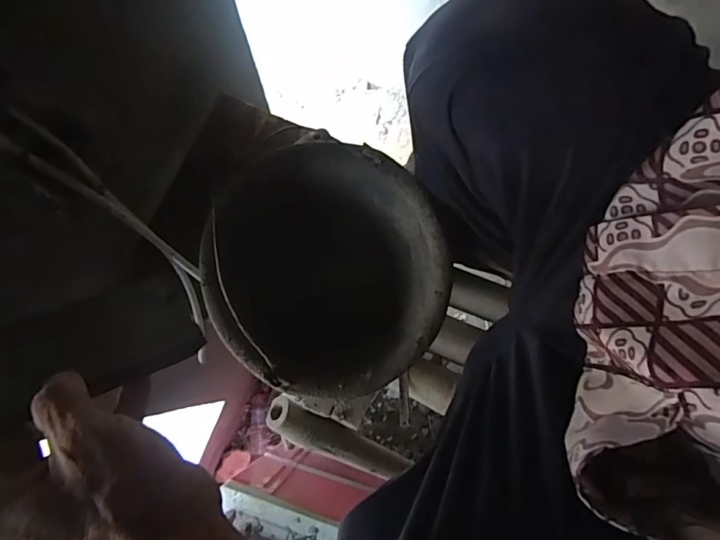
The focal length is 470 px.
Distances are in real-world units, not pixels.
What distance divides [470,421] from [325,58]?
1993 millimetres

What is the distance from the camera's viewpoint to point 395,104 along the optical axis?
2.114m

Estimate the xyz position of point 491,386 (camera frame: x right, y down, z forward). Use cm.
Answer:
(10.0, 8.9, 36.7)

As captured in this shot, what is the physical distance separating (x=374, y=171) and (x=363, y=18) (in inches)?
63.41

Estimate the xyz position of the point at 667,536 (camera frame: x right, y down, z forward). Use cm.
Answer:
(12.3, 10.7, 19.8)

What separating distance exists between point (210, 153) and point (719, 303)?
587 mm

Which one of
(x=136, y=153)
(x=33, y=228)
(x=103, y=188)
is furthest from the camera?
(x=136, y=153)

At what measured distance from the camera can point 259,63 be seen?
2.023 m

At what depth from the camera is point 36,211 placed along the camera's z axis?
17.06 inches

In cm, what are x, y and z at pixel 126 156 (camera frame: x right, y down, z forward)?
(-28.6, -13.9, 55.3)

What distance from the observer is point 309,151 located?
1.595 feet

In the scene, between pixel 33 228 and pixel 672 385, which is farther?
pixel 33 228

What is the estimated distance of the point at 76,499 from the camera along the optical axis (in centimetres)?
18.2

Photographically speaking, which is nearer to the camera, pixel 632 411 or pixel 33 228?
pixel 632 411

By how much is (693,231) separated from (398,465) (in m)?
0.616

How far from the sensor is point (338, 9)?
6.021 feet

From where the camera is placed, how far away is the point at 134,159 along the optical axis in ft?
1.845

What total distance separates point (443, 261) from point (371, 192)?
0.368ft

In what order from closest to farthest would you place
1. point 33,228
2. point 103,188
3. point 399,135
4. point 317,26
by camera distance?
1. point 33,228
2. point 103,188
3. point 317,26
4. point 399,135

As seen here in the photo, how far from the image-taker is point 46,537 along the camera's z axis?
0.583 ft

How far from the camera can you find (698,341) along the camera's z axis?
0.214m

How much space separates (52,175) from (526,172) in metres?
0.445
